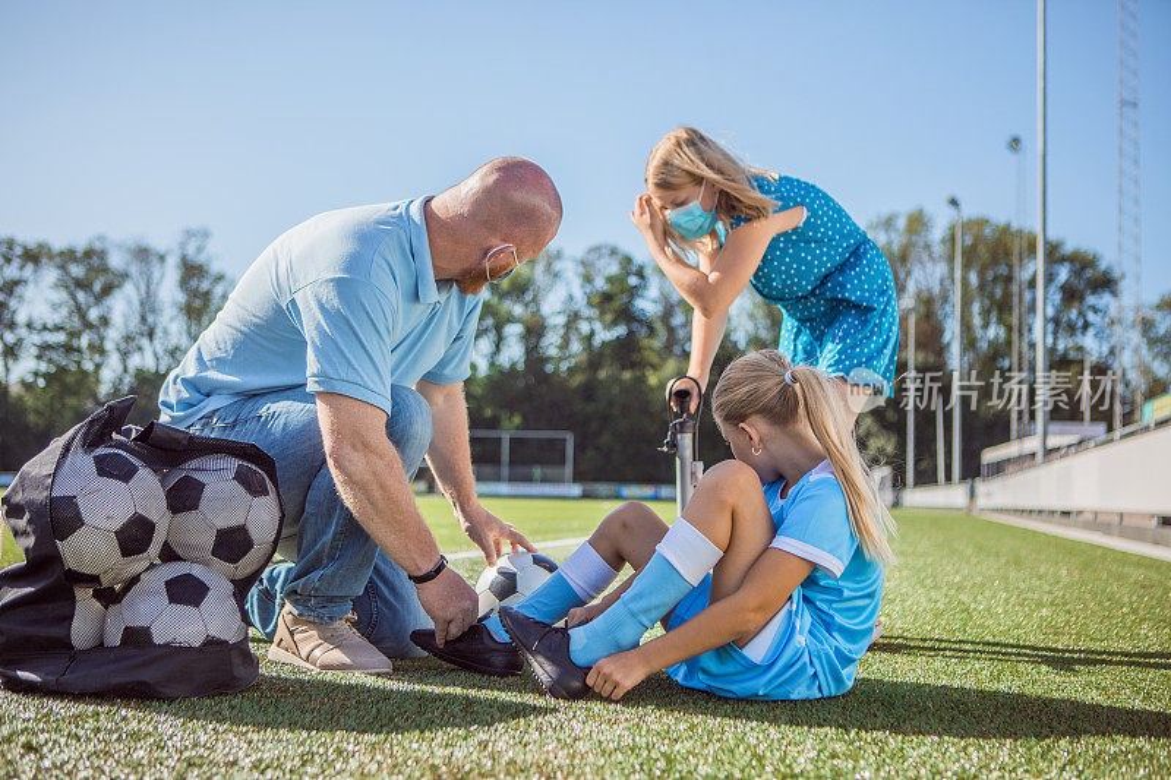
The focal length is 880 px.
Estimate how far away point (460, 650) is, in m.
2.422
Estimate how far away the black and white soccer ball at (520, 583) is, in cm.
326.4
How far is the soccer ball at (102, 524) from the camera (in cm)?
201.2
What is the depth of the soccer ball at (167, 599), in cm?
207.2
